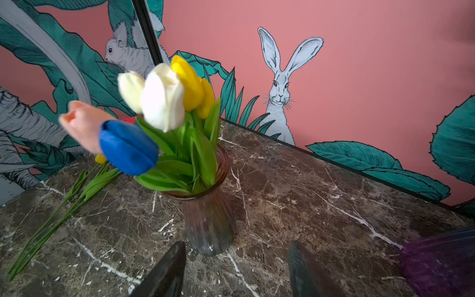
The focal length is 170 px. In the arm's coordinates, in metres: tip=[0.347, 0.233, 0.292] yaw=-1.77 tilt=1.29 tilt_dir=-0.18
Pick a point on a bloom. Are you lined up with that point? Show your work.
Bloom: pixel (81, 122)
Spot straight below the gripper: below the image
Gap right in the image ≈ -0.115 m
Gap up in the image ≈ 0.069 m
Image right, in the arm's axes = (cos(yaw), sin(yaw)) = (cos(-1.77), sin(-1.77)) = (-0.198, -0.980)
Image up, in the arm's axes = (-sin(yaw), cos(yaw)) = (0.980, -0.198)
Move = gap right × image right + gap up × image up = -0.115 × (-0.198, -0.980) + 0.069 × (0.980, -0.198) = (0.090, 0.099) m
New position = tip + move = (0.347, 0.233) + (0.090, 0.099) = (0.437, 0.332) m
Length of the move = √(0.090² + 0.099²) = 0.134 m
Lined up (within 0.02 m)? 0.134 ≥ 0.02, so no
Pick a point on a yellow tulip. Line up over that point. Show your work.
Yellow tulip: pixel (193, 95)
Spot straight below the gripper: below the image
Gap right in the image ≈ -0.039 m
Gap up in the image ≈ 0.114 m
Image right, in the arm's axes = (cos(yaw), sin(yaw)) = (cos(-1.77), sin(-1.77)) = (-0.198, -0.980)
Image up, in the arm's axes = (-sin(yaw), cos(yaw)) = (0.980, -0.198)
Move = gap right × image right + gap up × image up = -0.039 × (-0.198, -0.980) + 0.114 × (0.980, -0.198) = (0.119, 0.016) m
New position = tip + move = (0.347, 0.233) + (0.119, 0.016) = (0.466, 0.249) m
Length of the move = √(0.119² + 0.016²) = 0.120 m
Lined up to begin with (within 0.02 m)? 0.120 ≥ 0.02, so no
